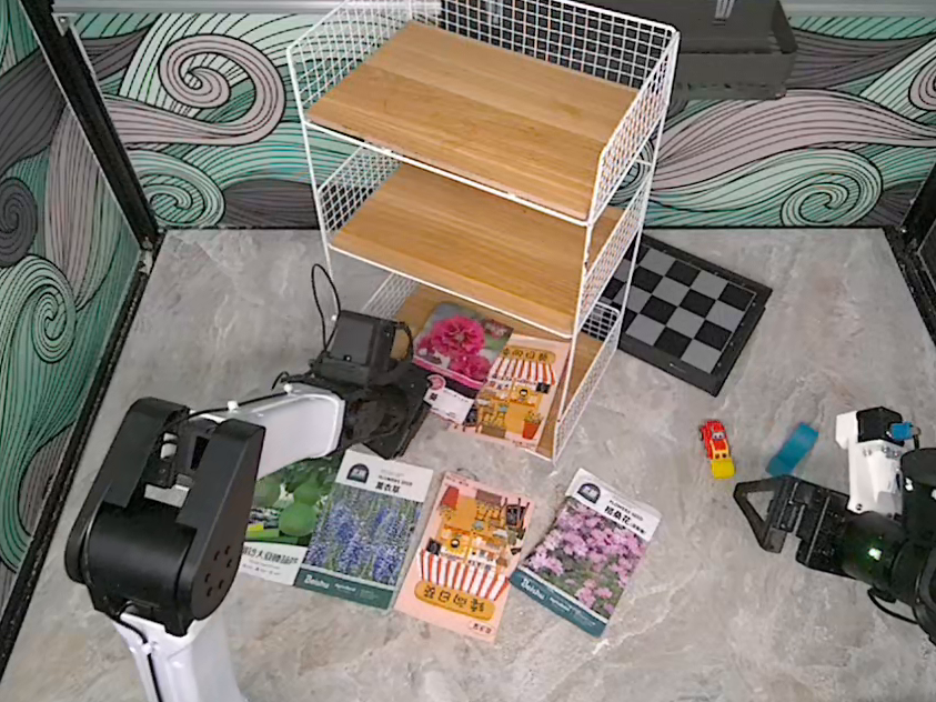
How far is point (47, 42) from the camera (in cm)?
100.6
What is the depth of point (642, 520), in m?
0.931
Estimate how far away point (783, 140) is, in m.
1.165
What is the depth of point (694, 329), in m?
1.069
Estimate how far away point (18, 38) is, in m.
0.962
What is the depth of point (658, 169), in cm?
120.0
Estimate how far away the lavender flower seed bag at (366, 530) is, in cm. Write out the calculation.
Edges: (316, 516), (415, 543)
Real span ~ 12.2 cm
Apparent span = sqrt((415 - 316)**2 + (543 - 516)**2) = 103 px
Focal length ~ 810 px
Depth = focal length * real span / apparent span = 810 * 12.2 / 103 = 95.9 cm
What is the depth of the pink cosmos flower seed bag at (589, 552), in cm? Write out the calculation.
Edges: (541, 526), (637, 577)
Real span ~ 11.8 cm
Apparent span = sqrt((637 - 541)**2 + (577 - 526)**2) = 109 px
Depth = focal length * real span / apparent span = 810 * 11.8 / 109 = 87.7 cm
